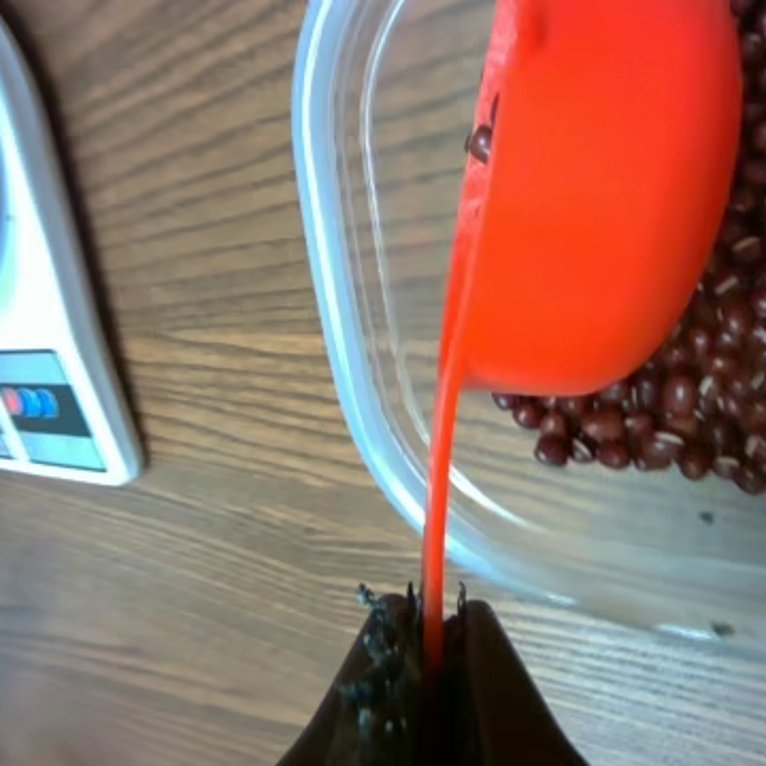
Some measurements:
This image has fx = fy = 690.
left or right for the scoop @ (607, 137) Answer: right
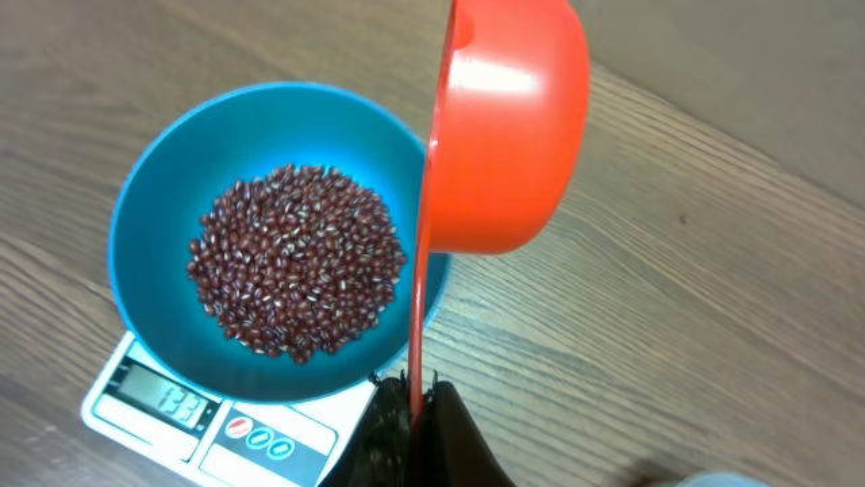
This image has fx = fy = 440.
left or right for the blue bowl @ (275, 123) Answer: left
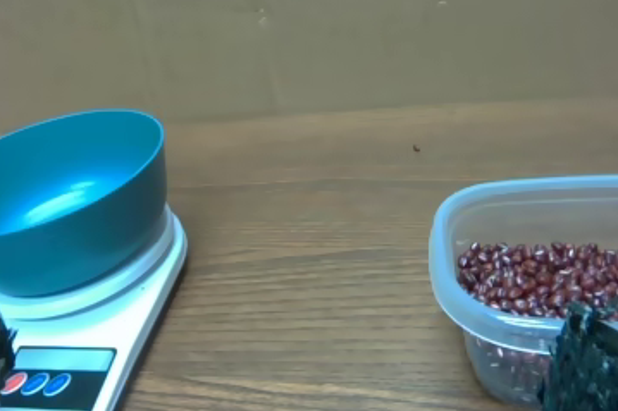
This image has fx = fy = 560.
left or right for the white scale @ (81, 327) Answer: left
